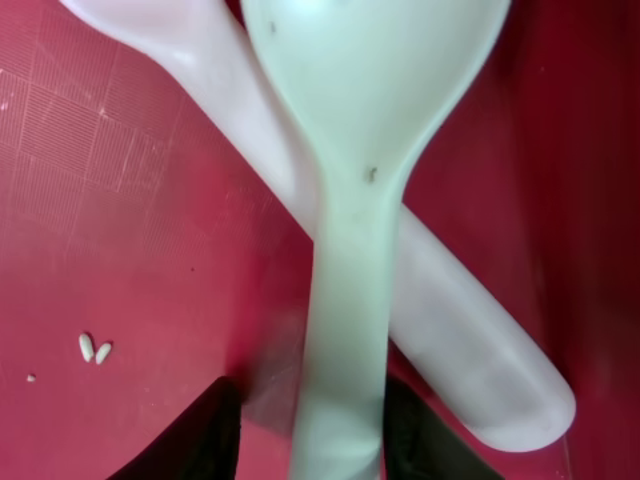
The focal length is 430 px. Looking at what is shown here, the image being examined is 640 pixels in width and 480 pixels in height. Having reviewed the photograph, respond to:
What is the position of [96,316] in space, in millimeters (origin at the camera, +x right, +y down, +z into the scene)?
(-49, 17, 93)

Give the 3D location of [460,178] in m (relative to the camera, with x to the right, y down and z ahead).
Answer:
(0.025, -0.011, 0.078)

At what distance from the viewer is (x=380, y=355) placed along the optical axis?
0.08 metres

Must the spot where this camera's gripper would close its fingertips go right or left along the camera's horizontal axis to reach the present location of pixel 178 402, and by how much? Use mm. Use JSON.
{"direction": "left", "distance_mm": 31}

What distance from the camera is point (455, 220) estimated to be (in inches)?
3.16

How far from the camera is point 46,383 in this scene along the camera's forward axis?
3.97 inches

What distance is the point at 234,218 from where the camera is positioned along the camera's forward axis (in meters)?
0.08

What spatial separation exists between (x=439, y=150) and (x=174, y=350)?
0.07 m

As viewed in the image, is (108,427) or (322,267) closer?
(322,267)

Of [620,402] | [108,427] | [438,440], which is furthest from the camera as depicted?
[108,427]

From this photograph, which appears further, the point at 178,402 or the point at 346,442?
the point at 178,402

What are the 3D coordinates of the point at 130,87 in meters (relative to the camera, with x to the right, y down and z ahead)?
(-0.033, -0.026, 0.073)

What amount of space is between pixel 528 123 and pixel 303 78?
39 millimetres

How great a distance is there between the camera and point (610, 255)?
7.6 centimetres

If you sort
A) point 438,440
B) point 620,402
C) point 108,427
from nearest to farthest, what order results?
1. point 438,440
2. point 620,402
3. point 108,427

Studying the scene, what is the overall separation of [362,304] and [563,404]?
0.05m

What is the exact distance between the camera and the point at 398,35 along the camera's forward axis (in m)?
0.06

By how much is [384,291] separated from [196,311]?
0.136 feet

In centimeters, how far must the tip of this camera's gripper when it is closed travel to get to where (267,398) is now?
1.1

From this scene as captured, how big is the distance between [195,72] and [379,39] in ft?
0.09

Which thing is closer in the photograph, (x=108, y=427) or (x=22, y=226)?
(x=22, y=226)

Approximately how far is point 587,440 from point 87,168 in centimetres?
11.8

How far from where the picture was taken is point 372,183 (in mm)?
68

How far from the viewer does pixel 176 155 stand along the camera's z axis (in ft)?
0.26

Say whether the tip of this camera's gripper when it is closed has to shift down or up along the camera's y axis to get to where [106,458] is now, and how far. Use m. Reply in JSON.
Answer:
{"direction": "down", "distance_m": 0.022}

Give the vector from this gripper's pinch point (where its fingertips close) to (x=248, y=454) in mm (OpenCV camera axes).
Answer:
(-15, 18, 12)

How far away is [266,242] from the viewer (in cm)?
8.4
